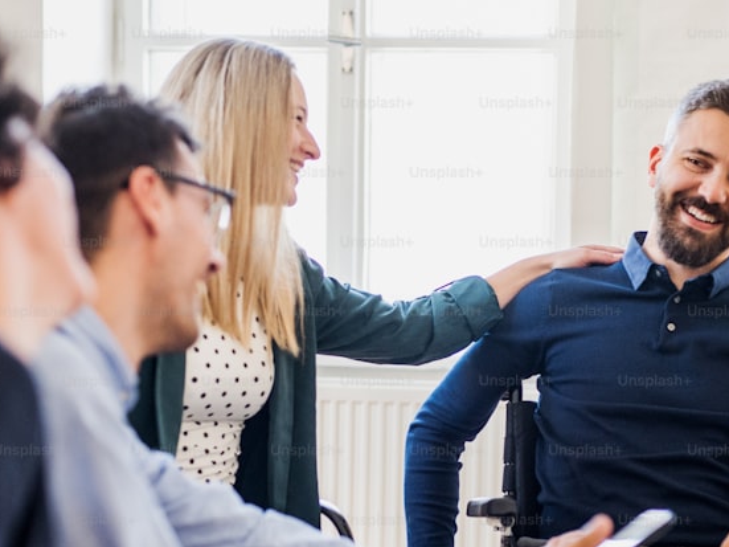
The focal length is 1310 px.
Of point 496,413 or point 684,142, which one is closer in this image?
point 684,142

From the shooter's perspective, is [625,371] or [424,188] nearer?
[625,371]

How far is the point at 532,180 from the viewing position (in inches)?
143

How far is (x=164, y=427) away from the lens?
212cm

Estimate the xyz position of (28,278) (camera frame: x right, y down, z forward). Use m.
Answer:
(-0.23, 0.00, 0.94)

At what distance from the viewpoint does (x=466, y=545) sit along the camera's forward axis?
344cm

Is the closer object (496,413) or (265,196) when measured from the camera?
(265,196)

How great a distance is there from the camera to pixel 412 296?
368 cm

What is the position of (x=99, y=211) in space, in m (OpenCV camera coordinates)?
(-0.25, -0.06, 1.29)

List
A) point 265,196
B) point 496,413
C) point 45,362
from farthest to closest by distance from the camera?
1. point 496,413
2. point 265,196
3. point 45,362

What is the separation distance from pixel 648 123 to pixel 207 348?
5.19 feet

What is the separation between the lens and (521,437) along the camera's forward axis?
7.77 feet

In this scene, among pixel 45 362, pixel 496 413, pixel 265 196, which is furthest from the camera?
pixel 496 413

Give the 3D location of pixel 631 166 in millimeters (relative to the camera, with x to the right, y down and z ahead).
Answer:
(684, -276, 3326)

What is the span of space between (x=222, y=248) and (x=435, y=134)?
5.21ft

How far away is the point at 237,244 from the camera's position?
7.26 feet

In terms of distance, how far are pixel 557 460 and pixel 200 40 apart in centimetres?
194

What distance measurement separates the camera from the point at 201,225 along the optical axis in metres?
1.39

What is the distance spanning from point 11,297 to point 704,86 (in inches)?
72.5

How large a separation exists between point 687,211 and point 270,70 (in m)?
0.80

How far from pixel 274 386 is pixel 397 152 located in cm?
157

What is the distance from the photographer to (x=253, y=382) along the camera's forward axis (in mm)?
2205

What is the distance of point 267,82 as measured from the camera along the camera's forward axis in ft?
7.64
